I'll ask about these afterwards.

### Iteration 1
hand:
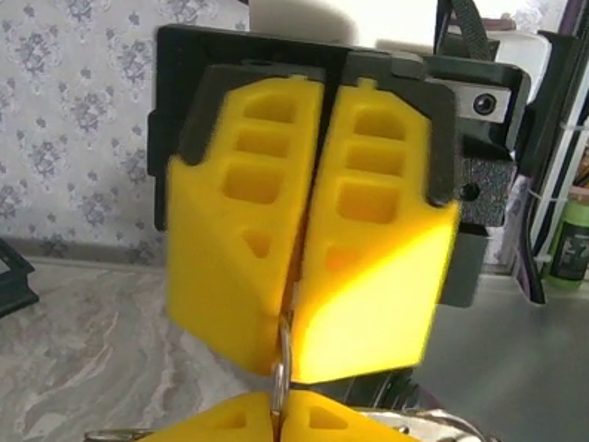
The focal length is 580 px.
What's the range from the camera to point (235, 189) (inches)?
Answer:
4.2 inches
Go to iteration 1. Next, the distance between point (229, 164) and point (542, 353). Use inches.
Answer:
23.8 inches
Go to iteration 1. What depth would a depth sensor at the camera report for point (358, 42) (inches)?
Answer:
6.4 inches

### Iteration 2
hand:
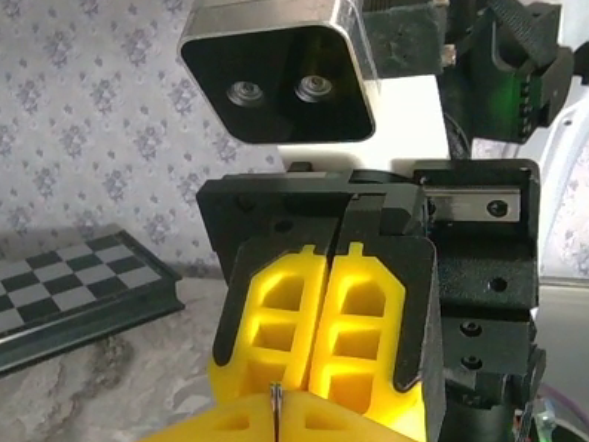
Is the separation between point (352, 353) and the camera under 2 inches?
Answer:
no
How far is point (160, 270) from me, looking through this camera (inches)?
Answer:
27.7 inches
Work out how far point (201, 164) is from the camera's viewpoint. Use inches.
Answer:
31.2 inches
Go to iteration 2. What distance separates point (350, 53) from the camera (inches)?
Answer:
5.0 inches
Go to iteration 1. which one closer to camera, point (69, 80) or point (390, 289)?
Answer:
point (390, 289)
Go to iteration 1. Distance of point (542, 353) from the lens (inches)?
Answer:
24.6 inches
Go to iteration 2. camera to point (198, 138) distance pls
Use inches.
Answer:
30.6 inches
